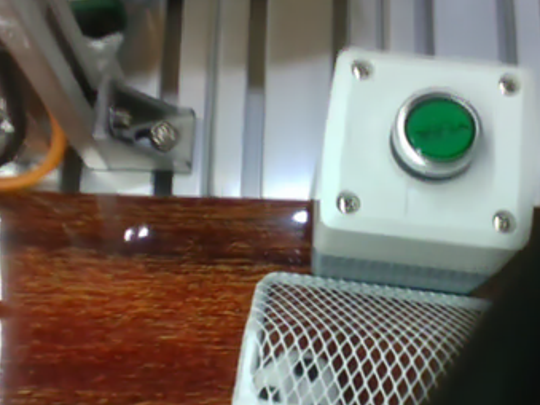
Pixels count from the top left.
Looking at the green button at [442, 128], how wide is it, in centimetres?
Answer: 2.2 centimetres
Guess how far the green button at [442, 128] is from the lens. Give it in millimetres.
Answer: 237 millimetres
